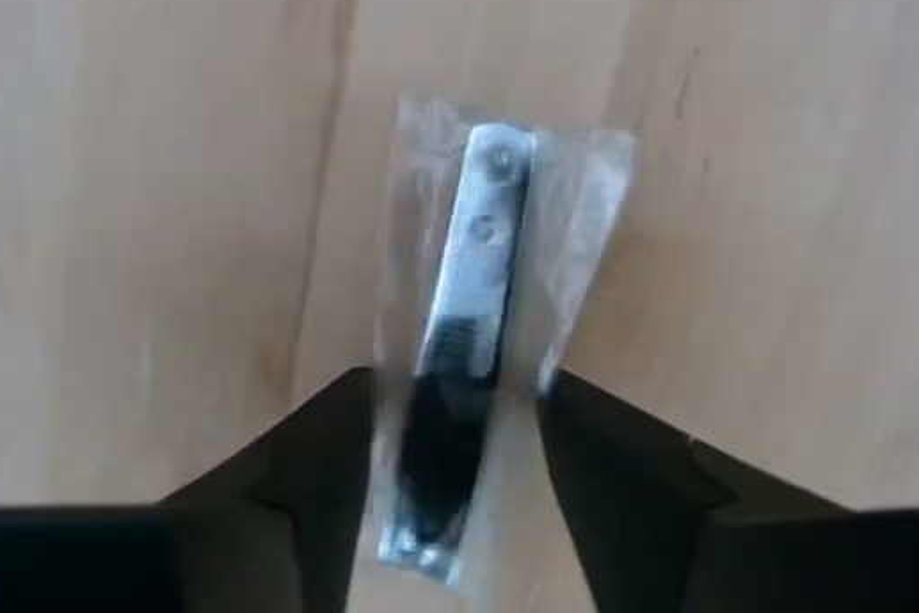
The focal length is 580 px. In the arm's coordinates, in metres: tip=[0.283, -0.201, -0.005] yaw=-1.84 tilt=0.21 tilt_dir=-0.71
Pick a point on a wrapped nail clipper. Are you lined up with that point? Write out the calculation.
Wrapped nail clipper: at (468, 336)
Going straight down, the gripper lands at: (459, 398)
Gap right in the picture ≈ -0.001 m
Gap up in the picture ≈ 0.014 m
Picture right, in the arm's axes = (cos(yaw), sin(yaw)) = (cos(-1.84), sin(-1.84)) = (-0.266, -0.964)
Picture up, in the arm's axes = (-sin(yaw), cos(yaw)) = (0.964, -0.266)
Move = gap right × picture right + gap up × picture up = -0.001 × (-0.266, -0.964) + 0.014 × (0.964, -0.266) = (0.014, -0.003) m
Target = tip + move = (0.283, -0.201) + (0.014, -0.003) = (0.297, -0.204) m
Distance to move = √(0.014² + (-0.003)²) = 0.014 m
Lined up (within 0.02 m)? 0.014 < 0.02, so yes
